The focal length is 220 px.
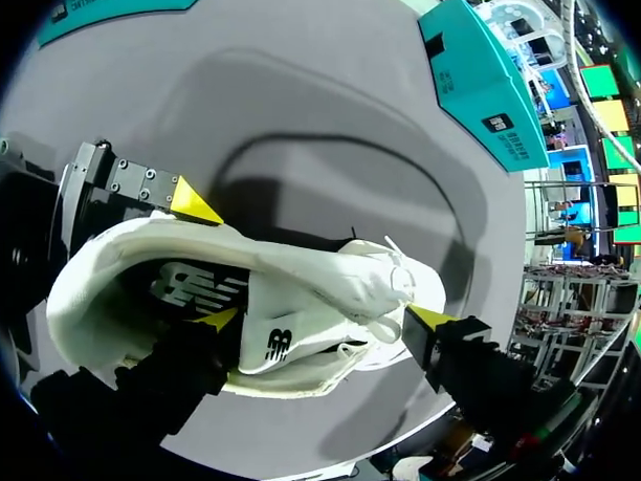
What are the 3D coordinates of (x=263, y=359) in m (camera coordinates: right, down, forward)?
(-0.025, 0.052, 0.084)

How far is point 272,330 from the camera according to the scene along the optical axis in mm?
92

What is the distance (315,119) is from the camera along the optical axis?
0.628 feet

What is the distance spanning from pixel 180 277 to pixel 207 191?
76 millimetres

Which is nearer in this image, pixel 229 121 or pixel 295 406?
pixel 229 121

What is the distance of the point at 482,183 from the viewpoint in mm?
339

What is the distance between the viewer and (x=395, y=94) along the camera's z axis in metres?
0.237

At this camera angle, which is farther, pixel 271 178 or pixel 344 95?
pixel 344 95

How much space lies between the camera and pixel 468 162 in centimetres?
31.4

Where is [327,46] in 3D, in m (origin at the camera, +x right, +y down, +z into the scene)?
(0.006, -0.234, 0.193)

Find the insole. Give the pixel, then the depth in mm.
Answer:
(191,286), 113 mm

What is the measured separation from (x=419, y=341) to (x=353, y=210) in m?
0.144

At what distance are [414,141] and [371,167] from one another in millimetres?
90

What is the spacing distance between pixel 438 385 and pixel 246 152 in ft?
0.655

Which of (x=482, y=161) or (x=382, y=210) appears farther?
(x=482, y=161)

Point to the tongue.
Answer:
[347, 286]

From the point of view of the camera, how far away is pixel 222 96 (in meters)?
0.153

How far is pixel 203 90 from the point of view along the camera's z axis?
0.145 metres

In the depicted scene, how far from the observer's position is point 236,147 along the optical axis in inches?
6.42
